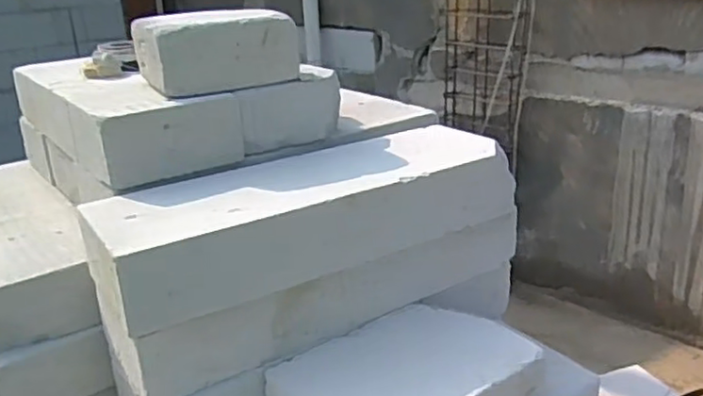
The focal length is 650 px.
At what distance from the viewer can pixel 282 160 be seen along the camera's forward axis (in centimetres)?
101.3

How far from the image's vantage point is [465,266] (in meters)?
1.012

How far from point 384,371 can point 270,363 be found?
0.161 meters

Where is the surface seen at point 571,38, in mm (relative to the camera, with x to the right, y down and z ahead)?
(891, -647, 2650)

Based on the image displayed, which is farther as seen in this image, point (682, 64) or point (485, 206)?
point (682, 64)

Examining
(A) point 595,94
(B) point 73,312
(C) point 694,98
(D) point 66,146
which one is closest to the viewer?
(B) point 73,312

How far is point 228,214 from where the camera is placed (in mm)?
784

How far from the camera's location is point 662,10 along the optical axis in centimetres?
237.6

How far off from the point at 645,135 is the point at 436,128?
1742 mm

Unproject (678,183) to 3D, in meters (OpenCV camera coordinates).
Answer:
(1.248, -0.056, 2.501)

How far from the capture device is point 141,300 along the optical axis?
0.716 metres

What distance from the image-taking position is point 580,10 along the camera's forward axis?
2.596m

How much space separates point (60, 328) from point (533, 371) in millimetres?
652

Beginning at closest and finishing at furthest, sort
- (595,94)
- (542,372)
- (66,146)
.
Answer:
(542,372), (66,146), (595,94)

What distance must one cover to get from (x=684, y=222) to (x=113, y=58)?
2222 millimetres

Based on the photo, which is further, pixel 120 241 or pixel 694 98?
pixel 694 98

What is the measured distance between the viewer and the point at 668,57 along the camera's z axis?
7.888ft

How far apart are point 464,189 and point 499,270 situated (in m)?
0.186

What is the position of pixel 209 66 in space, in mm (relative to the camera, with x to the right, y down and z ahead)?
(-199, -185, 920)

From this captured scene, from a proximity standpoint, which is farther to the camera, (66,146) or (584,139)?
(584,139)

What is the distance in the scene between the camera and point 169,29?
2.954 ft

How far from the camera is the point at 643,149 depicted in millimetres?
2559

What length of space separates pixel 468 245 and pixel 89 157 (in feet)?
1.856
